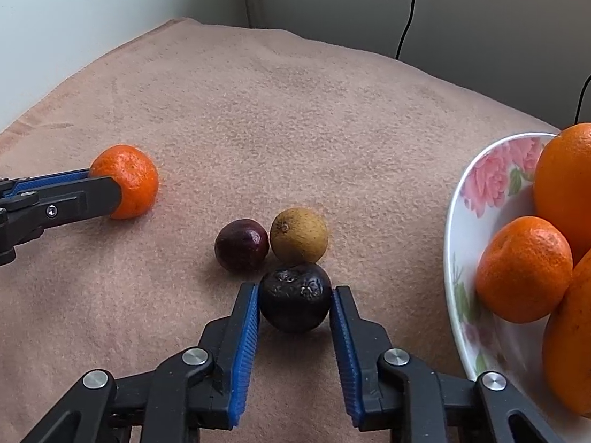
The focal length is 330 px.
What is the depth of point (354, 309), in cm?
10.2
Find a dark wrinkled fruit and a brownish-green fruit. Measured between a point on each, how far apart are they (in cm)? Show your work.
Dark wrinkled fruit: pixel (293, 294), depth ≈ 11.2 cm
Brownish-green fruit: pixel (299, 232), depth ≈ 13.2 cm
Difference across the image ≈ 2.1 cm
Depth difference = 13.2 - 11.2 = 2.0 cm
Distance = sqrt(difference across the image^2 + depth difference^2) = sqrt(2.1^2 + 2.0^2) = 2.9 cm
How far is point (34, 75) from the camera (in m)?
0.25
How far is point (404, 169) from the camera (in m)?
0.17
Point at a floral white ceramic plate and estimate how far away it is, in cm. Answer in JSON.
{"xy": [495, 188], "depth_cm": 13.4}
